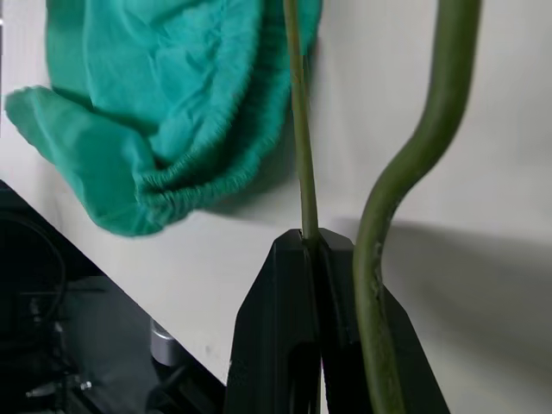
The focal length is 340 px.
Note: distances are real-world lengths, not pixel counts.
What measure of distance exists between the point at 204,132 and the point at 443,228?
8.3 centimetres

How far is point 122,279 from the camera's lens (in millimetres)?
227

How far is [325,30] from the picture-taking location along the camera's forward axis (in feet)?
0.385

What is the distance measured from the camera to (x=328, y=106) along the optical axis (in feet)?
0.383

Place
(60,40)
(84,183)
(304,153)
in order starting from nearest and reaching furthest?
(304,153) < (84,183) < (60,40)

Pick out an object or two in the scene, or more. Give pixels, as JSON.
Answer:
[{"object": "wire hanger", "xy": [299, 130]}]

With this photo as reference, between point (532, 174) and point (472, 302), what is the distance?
3.6 cm

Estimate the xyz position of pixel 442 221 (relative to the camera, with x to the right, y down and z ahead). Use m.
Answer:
(0.047, 0.004, 0.094)

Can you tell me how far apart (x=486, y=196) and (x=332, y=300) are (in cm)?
5.3

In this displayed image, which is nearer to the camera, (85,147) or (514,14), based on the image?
(514,14)

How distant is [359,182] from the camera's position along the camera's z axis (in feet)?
0.362

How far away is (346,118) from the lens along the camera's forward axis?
0.113m

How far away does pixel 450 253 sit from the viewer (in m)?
0.093

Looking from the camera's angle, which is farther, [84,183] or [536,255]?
[84,183]

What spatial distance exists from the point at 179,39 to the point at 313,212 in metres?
0.109

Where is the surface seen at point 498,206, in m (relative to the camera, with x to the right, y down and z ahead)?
(0.057, 0.000, 0.086)

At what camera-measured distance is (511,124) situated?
0.275ft

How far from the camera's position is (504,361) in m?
0.085
